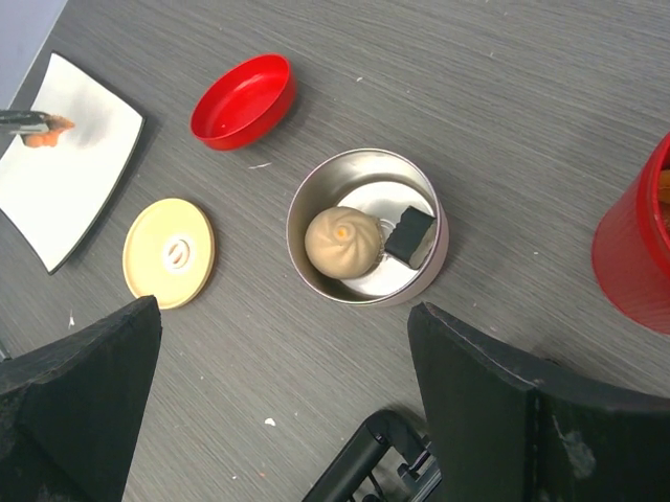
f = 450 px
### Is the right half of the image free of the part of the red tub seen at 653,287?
No.

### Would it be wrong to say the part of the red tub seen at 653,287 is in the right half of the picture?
No.

